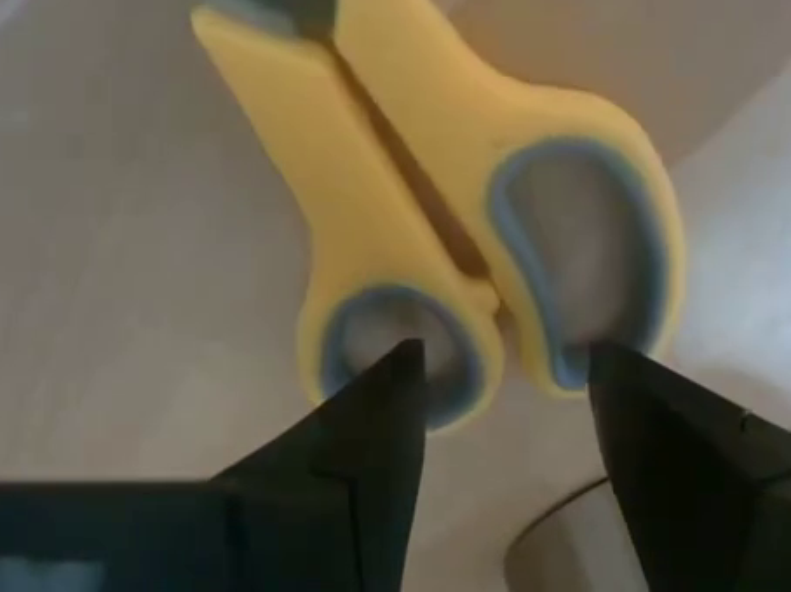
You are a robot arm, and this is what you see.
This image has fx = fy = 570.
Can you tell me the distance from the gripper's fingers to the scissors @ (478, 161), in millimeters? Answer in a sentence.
The Euclidean distance from the gripper fingertips to the scissors @ (478, 161) is 47 millimeters.
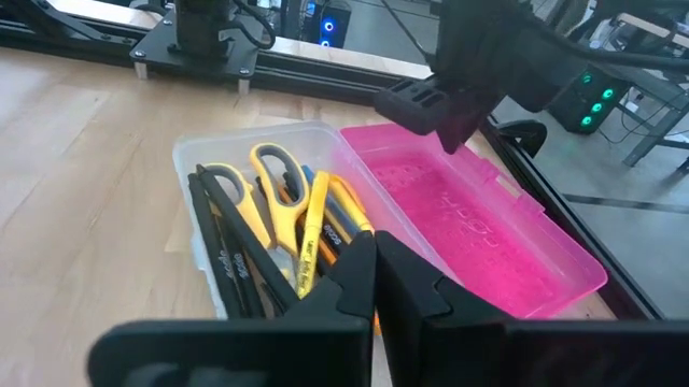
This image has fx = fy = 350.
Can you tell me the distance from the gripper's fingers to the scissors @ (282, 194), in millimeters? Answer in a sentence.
The Euclidean distance from the gripper fingertips to the scissors @ (282, 194) is 162 millimeters.
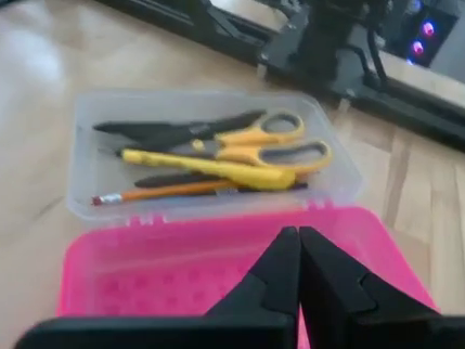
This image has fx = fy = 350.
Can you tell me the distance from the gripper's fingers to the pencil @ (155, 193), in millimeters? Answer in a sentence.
The Euclidean distance from the gripper fingertips to the pencil @ (155, 193) is 193 millimeters.
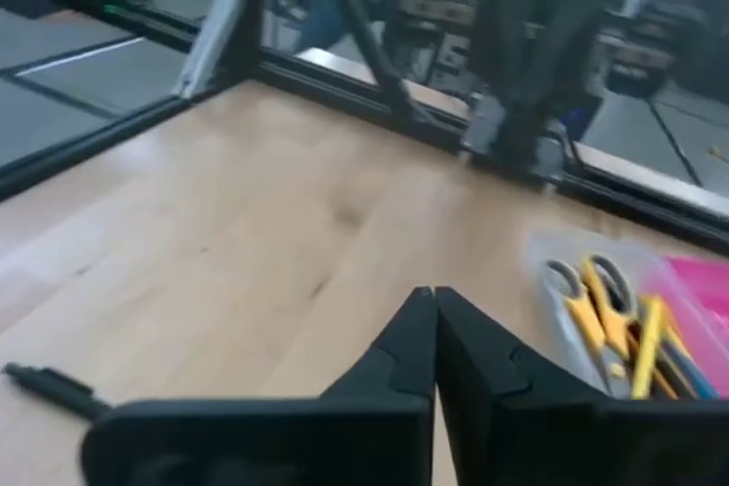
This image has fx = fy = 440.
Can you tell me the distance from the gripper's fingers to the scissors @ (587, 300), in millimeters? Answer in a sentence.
The Euclidean distance from the gripper fingertips to the scissors @ (587, 300) is 282 millimeters.
